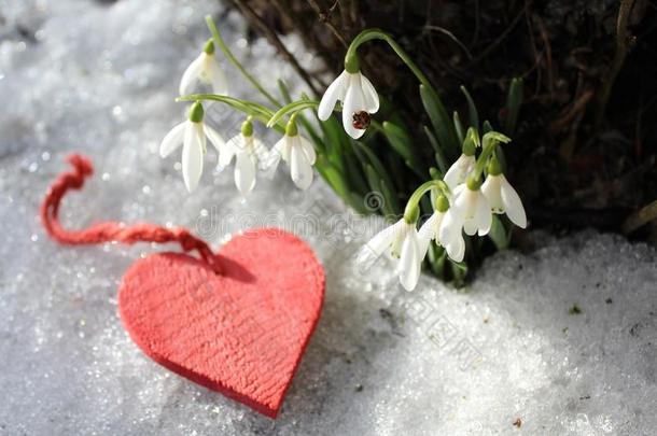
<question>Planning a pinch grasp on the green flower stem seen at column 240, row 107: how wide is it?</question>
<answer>0.1 inches</answer>
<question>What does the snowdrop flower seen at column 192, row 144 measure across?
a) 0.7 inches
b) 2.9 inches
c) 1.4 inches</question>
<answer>a</answer>
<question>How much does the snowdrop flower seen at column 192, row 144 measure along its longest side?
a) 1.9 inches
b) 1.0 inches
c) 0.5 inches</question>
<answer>b</answer>
